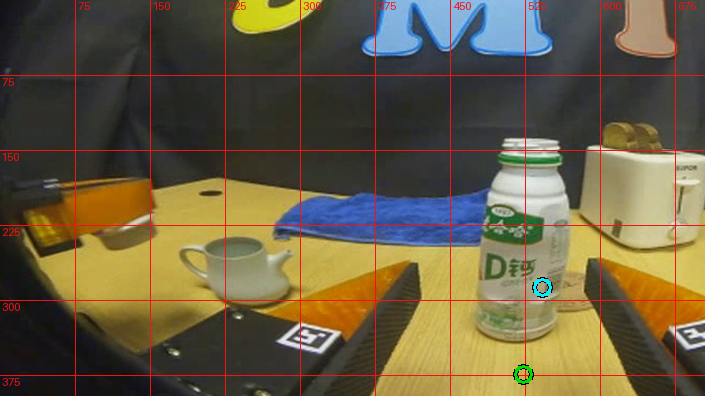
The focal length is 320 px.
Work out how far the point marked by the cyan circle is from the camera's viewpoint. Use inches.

7.3 inches

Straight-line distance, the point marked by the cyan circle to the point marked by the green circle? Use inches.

3.2 inches

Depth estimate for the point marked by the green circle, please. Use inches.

6.8 inches

